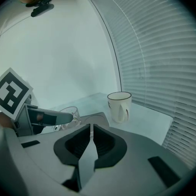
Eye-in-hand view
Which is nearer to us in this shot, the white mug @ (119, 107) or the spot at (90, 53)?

white mug @ (119, 107)

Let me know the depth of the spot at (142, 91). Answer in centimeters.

26.0

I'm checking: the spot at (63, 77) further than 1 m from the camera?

no

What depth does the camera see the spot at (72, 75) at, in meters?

0.483

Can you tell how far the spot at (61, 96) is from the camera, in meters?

0.479

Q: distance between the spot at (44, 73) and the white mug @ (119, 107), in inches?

24.3

